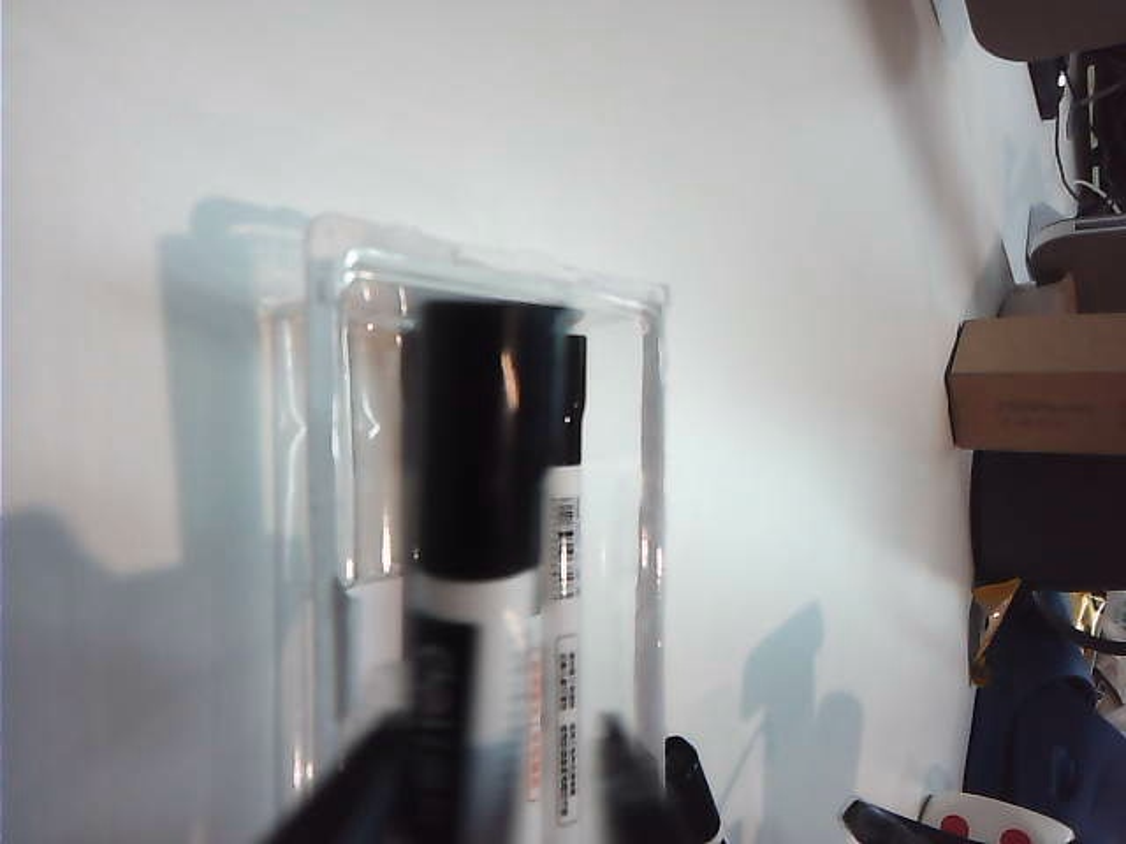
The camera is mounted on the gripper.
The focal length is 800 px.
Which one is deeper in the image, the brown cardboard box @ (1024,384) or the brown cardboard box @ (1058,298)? brown cardboard box @ (1058,298)
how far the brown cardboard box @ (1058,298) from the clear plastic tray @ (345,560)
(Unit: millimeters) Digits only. 680
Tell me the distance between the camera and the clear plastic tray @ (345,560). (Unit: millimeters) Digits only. 150
